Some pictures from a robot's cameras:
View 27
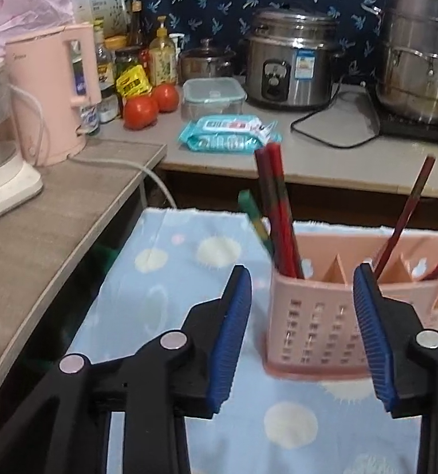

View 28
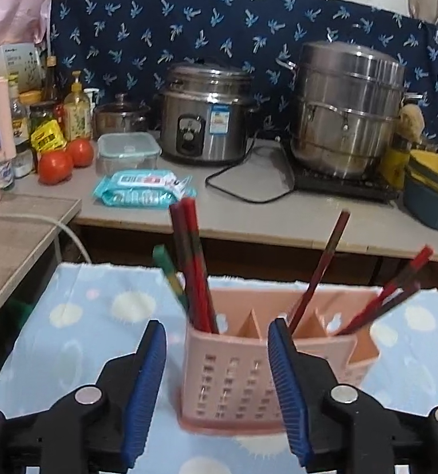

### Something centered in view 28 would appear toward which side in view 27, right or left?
right

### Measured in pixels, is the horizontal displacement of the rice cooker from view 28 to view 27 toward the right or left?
right

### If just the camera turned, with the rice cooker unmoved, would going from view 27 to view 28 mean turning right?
yes

